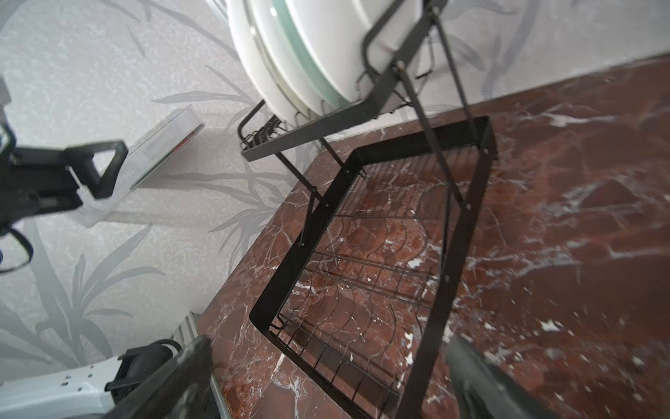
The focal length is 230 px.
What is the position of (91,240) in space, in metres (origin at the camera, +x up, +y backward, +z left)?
(-0.071, -0.609, 0.608)

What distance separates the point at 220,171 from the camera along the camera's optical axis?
775mm

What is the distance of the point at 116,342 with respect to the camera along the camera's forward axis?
65.5 cm

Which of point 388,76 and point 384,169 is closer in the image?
point 388,76

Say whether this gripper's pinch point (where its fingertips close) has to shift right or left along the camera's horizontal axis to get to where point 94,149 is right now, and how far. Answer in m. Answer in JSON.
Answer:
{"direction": "left", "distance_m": 0.283}

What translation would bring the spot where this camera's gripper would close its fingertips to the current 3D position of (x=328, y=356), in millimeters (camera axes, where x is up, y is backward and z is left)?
(-152, -257, -2)

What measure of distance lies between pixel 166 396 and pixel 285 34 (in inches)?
8.16

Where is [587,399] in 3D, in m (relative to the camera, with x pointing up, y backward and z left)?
(-0.141, -0.189, -0.209)

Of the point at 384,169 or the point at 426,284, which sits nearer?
the point at 426,284

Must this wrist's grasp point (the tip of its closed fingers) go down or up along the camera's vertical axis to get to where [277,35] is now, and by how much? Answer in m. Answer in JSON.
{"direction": "up", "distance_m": 0.180}

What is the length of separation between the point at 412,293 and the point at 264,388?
0.937 feet

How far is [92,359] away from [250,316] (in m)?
0.581

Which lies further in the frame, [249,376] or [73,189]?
[249,376]

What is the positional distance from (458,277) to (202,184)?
2.422 feet

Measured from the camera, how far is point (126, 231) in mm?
648

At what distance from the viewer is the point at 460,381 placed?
85mm

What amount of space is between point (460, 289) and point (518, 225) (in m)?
0.107

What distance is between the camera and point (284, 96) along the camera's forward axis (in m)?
0.233

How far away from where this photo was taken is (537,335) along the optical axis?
0.228 m

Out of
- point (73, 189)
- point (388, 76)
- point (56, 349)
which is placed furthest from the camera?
point (56, 349)

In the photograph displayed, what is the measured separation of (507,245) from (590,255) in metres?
0.069

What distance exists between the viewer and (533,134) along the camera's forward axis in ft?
1.206

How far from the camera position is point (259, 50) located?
210 mm

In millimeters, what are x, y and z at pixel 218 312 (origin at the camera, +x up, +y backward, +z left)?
(-256, -636, 292)

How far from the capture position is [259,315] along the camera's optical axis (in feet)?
1.377

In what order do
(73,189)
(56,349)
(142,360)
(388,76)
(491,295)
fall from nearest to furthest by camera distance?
1. (388,76)
2. (491,295)
3. (73,189)
4. (142,360)
5. (56,349)

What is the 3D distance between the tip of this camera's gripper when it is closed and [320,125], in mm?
185
